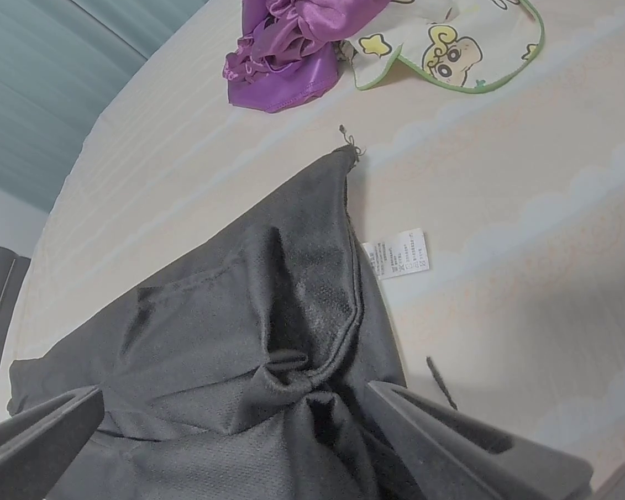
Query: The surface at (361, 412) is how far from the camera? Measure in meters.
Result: 0.11
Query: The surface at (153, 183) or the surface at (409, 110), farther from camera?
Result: surface at (153, 183)
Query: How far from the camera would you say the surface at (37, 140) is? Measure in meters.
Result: 1.24
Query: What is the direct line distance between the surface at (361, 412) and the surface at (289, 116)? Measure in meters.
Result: 0.22
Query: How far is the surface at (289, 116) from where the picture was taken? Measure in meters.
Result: 0.23
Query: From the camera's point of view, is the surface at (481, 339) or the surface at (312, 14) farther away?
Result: surface at (312, 14)
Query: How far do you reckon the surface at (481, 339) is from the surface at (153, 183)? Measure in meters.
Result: 0.36
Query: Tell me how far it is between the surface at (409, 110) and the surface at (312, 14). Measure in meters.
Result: 0.09
